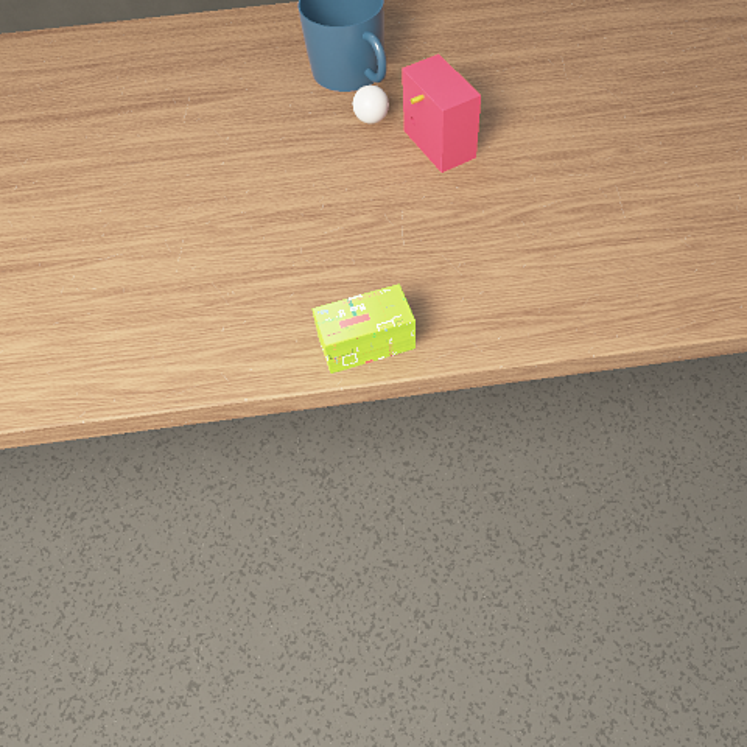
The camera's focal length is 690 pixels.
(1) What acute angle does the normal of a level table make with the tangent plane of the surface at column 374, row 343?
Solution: 0 degrees.
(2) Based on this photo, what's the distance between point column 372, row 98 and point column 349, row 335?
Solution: 0.316 m.
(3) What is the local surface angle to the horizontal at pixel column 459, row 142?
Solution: 90 degrees.
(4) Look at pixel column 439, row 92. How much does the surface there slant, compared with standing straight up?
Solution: 89 degrees.
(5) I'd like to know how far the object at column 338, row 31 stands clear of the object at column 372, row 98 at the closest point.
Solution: 0.014 m.
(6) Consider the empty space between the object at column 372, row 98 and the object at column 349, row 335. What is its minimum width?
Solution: 0.255 m.
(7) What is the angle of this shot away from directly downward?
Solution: 32 degrees.
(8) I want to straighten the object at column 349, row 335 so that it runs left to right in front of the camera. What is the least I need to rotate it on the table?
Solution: 17 degrees.
